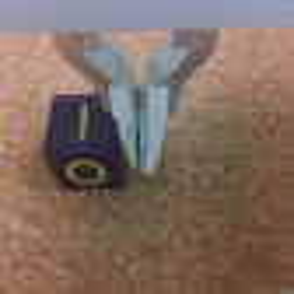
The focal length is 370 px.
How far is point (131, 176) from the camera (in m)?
0.20
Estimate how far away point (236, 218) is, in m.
0.19
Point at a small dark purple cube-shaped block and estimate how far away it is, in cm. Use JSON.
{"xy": [82, 148], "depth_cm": 16.0}
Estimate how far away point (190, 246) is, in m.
0.18
